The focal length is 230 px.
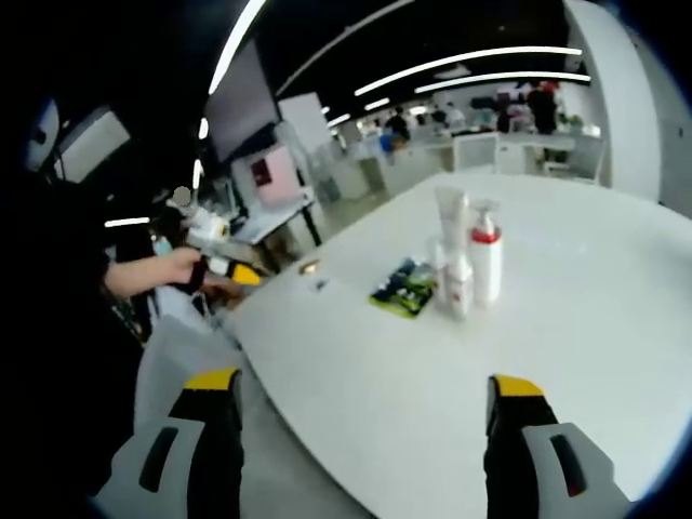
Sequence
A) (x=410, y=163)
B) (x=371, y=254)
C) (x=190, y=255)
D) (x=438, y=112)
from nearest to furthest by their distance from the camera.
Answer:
(x=190, y=255)
(x=371, y=254)
(x=410, y=163)
(x=438, y=112)

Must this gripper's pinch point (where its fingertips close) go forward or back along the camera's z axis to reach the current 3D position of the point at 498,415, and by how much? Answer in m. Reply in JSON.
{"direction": "back", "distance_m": 0.063}

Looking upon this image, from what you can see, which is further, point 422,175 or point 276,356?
point 422,175

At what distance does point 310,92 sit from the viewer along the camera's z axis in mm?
3880

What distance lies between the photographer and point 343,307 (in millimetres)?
452

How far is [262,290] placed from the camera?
640mm

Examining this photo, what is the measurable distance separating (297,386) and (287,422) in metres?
0.064

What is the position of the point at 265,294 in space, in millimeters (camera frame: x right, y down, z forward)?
(-265, 67, 608)

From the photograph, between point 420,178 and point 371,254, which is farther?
point 420,178

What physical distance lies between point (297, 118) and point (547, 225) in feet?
16.078

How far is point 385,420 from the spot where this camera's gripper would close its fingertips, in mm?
171

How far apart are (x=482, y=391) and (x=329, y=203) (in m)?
4.570

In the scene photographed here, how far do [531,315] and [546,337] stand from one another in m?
0.049

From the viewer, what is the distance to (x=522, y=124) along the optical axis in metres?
2.907

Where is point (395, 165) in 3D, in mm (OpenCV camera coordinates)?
(468, -1382, 2790)

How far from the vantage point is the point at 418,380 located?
0.893 ft

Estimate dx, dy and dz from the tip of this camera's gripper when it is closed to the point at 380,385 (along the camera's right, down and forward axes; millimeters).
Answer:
(16, 101, 158)

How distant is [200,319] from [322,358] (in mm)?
538

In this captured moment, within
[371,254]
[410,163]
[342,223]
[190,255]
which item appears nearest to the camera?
[190,255]

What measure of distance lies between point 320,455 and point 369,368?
147 millimetres

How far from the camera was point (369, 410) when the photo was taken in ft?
0.842

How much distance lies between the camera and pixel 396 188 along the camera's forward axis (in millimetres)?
3026

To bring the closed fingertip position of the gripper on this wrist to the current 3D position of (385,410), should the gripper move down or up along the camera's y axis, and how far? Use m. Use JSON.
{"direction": "down", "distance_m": 0.121}

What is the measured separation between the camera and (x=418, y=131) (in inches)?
142.07

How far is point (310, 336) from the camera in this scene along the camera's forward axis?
411 mm

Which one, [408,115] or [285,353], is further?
[408,115]

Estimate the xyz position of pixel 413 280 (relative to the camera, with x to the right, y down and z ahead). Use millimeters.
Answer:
(106, 19, 444)
